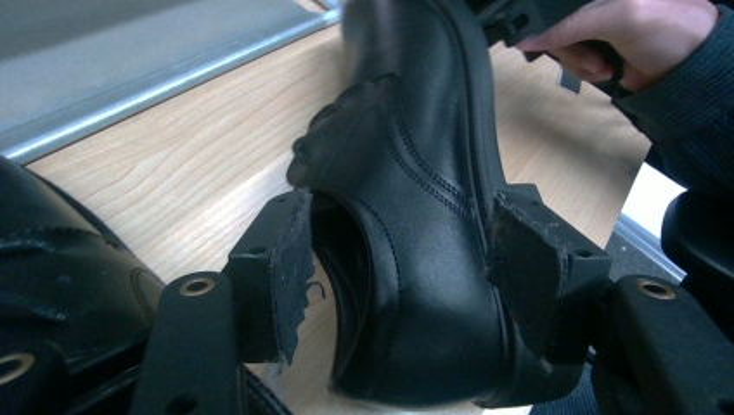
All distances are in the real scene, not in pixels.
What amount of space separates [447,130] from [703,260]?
0.281 meters

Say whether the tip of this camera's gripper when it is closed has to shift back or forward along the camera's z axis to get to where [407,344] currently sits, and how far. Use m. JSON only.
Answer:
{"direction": "forward", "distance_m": 0.020}

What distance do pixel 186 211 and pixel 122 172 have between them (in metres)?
0.046

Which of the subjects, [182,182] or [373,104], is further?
[182,182]

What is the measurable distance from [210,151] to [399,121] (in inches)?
5.36

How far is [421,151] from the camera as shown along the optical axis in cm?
15.6

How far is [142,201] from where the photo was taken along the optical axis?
21.0 centimetres

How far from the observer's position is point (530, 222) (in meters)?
0.087

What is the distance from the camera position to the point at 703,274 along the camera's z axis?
0.299 meters

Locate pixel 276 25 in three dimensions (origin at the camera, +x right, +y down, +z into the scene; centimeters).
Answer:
(-7.6, -15.5, 31.8)

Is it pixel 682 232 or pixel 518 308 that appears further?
pixel 682 232

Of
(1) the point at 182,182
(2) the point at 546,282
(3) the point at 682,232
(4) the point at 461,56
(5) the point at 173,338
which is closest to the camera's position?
(5) the point at 173,338

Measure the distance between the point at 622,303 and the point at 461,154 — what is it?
0.320ft

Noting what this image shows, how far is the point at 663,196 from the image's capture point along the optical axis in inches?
43.58

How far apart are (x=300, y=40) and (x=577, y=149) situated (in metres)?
0.255

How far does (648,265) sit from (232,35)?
140.5 cm

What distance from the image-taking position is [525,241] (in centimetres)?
8.7

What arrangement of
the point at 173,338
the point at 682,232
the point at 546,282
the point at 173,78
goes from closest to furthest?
1. the point at 173,338
2. the point at 546,282
3. the point at 173,78
4. the point at 682,232

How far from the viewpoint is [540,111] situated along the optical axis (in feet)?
1.113

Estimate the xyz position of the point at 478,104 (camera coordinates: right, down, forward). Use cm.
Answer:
(5.0, -4.5, 16.4)

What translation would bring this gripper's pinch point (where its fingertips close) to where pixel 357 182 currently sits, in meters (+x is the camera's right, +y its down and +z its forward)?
(-0.014, -0.017, 0.039)

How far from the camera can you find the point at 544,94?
0.355m

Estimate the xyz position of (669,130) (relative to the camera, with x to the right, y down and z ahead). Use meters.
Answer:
(0.216, -0.054, 0.264)

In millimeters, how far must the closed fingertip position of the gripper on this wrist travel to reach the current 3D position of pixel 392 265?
27

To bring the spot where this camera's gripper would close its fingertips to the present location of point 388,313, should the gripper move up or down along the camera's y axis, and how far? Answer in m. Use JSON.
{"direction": "down", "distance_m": 0.031}

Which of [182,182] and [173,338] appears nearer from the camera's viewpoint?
[173,338]

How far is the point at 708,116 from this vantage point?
24.7 centimetres
